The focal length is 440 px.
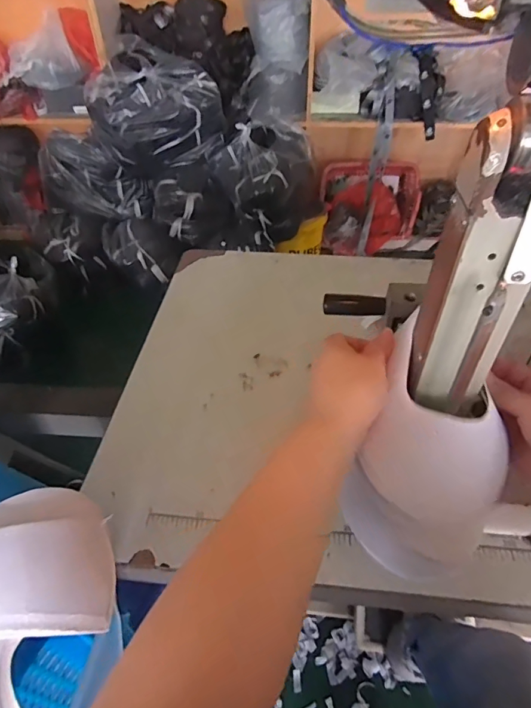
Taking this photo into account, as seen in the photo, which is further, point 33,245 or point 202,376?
point 33,245

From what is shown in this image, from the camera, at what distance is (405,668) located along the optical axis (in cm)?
86.3

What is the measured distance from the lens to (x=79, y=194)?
1.600 meters

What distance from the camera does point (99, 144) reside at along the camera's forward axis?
5.080 ft

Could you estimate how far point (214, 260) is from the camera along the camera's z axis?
750 millimetres

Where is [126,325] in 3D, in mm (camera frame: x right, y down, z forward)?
(-516, -104, 1623)

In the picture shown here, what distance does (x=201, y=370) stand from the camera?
1.858 ft

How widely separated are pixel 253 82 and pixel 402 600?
1837 mm

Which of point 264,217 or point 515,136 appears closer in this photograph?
point 515,136

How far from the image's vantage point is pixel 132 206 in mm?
1683

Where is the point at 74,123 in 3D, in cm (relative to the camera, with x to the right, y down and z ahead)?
(-77.5, -93.2, 177.4)

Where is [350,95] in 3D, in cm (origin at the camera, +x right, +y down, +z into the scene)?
(32.1, -97.3, 164.8)

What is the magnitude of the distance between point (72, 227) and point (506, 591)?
1719mm

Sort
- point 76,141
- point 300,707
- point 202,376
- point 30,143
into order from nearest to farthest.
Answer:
point 202,376 < point 300,707 < point 76,141 < point 30,143

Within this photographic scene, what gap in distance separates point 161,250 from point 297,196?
1.787 feet

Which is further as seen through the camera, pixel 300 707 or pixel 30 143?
pixel 30 143

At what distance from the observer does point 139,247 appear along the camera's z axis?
5.401 ft

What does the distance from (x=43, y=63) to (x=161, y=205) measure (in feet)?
1.971

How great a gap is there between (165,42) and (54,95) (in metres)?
0.482

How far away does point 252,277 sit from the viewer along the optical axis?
0.742 metres

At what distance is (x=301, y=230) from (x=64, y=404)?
105.1 cm

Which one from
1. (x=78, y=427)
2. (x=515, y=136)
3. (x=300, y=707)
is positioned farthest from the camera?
(x=78, y=427)

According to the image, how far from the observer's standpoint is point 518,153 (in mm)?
227
